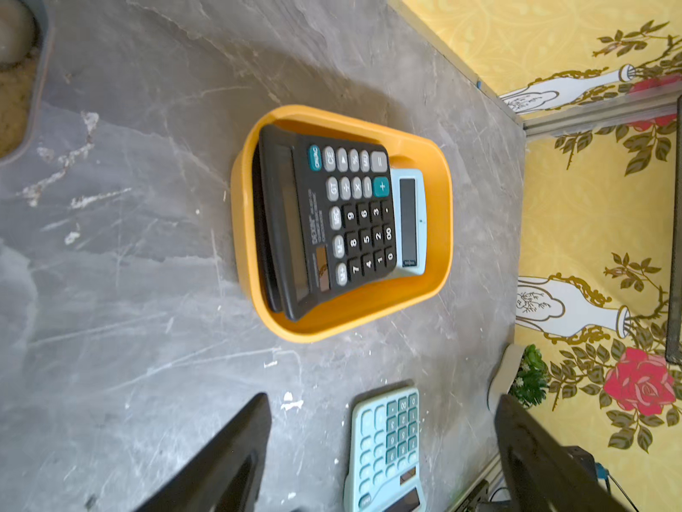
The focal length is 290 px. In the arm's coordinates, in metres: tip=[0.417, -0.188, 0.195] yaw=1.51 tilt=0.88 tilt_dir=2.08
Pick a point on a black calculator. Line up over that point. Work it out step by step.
Black calculator: pixel (334, 222)
Where the gripper would land: (210, 309)
Offset right in the picture ≈ 0.071 m
Offset up in the picture ≈ 0.064 m
Picture right, in the arm's axes = (cos(yaw), sin(yaw)) = (cos(1.51), sin(1.51)) = (0.061, 0.998)
Picture up, in the arm's axes = (-sin(yaw), cos(yaw)) = (-0.998, 0.061)
Move = offset right * picture right + offset up * picture up = 0.071 * (0.061, 0.998) + 0.064 * (-0.998, 0.061) = (-0.060, 0.075) m
Goal = tip + move = (0.417, -0.188) + (-0.060, 0.075) = (0.357, -0.113) m
Length of the move = sqrt((-0.060)^2 + 0.075^2) = 0.096 m
Lined up before moving (within 0.02 m)? 0.096 >= 0.02, so no
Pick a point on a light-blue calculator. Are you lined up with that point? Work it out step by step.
Light-blue calculator: pixel (409, 222)
Where the gripper would land: (210, 309)
Offset right in the picture ≈ 0.198 m
Offset up in the picture ≈ 0.069 m
Picture right, in the arm's axes = (cos(yaw), sin(yaw)) = (cos(1.51), sin(1.51)) = (0.061, 0.998)
Picture up, in the arm's axes = (-sin(yaw), cos(yaw)) = (-0.998, 0.061)
Move = offset right * picture right + offset up * picture up = 0.198 * (0.061, 0.998) + 0.069 * (-0.998, 0.061) = (-0.057, 0.202) m
Goal = tip + move = (0.417, -0.188) + (-0.057, 0.202) = (0.360, 0.014) m
Length of the move = sqrt((-0.057)^2 + 0.202^2) = 0.210 m
Lined up (within 0.02 m)? 0.210 >= 0.02, so no
